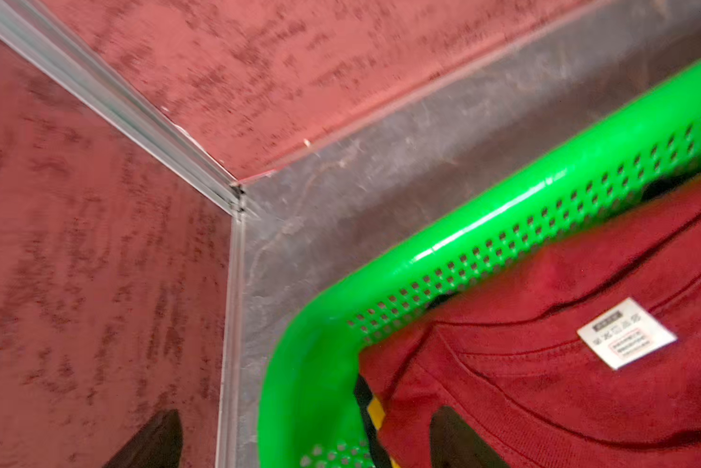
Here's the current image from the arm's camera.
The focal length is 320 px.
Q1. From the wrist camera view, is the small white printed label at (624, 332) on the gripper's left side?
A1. no

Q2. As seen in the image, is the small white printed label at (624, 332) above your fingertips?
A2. yes

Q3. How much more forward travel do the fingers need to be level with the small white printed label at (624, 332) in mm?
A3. about 49 mm

